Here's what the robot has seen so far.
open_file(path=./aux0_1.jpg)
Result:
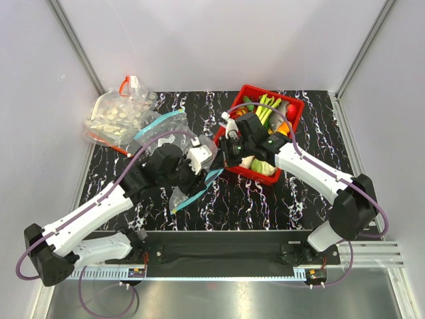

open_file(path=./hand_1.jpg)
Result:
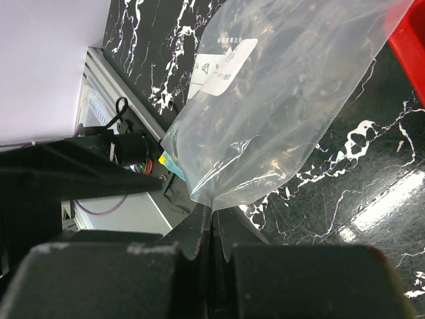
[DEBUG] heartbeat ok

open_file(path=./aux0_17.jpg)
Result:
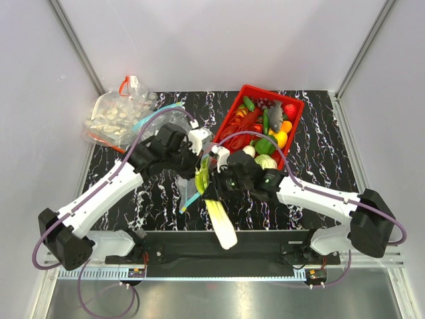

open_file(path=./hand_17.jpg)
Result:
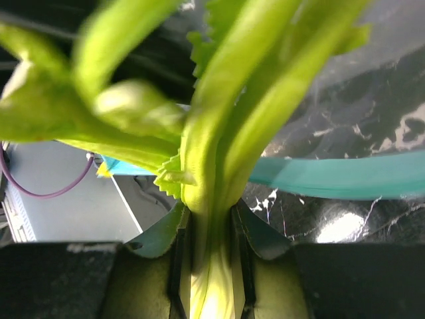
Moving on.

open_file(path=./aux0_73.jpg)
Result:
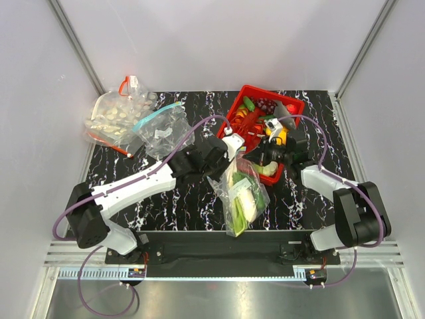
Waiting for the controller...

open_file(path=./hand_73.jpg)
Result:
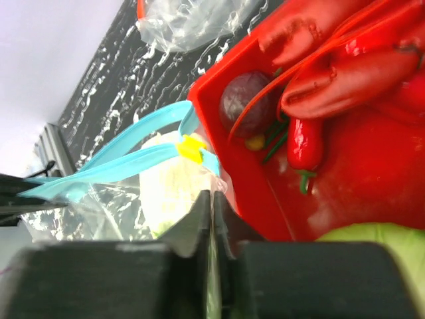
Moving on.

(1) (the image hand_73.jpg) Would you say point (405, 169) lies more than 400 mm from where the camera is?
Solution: no
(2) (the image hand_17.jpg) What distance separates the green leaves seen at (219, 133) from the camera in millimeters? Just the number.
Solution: 99
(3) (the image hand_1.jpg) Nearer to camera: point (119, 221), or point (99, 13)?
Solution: point (99, 13)
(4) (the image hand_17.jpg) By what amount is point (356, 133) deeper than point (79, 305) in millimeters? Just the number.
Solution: 209
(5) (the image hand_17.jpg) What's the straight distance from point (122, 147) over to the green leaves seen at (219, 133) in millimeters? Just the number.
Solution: 39
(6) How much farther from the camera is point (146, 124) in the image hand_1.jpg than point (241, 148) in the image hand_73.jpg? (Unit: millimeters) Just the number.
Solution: 243
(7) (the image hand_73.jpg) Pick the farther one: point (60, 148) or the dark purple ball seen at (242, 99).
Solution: point (60, 148)
